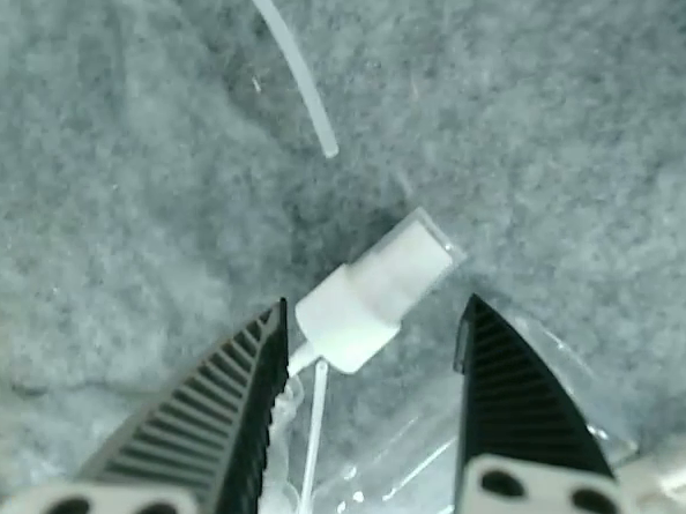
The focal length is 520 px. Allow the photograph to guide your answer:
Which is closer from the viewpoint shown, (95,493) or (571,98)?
(95,493)

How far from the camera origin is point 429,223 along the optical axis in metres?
0.143

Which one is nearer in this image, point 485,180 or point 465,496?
point 465,496

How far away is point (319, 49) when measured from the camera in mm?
132

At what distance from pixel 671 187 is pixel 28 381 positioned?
203mm

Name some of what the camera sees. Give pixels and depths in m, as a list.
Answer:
- mat [114,153]: 0.146 m

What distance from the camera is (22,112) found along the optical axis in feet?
0.479

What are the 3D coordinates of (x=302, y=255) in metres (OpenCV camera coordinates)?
(-0.012, 0.000, 0.150)

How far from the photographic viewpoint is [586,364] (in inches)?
5.98

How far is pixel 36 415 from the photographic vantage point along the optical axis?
7.06 inches

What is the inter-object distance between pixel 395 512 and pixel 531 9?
0.504 feet

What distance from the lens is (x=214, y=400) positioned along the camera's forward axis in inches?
3.88

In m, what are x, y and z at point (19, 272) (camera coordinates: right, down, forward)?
(-0.101, 0.005, 0.163)

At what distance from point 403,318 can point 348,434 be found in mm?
45

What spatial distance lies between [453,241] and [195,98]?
3.13 inches

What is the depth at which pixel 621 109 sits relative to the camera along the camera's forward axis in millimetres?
130

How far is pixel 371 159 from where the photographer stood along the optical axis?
5.47 inches

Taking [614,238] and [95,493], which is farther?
[614,238]
